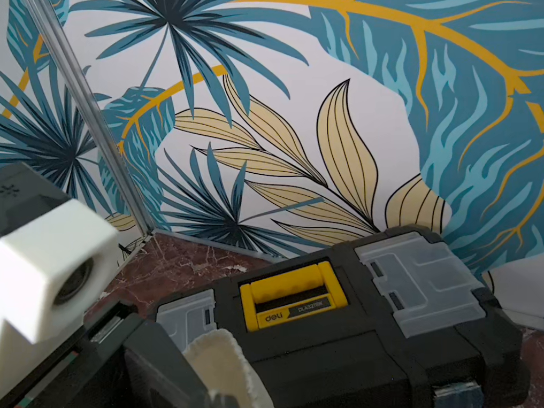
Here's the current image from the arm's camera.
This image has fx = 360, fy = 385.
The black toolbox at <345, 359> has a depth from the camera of 38.4 cm.
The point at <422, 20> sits 45.2 cm from the camera.
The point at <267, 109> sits 60.2 cm from the camera.
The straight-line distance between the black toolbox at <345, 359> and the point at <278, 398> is 7.7 cm.
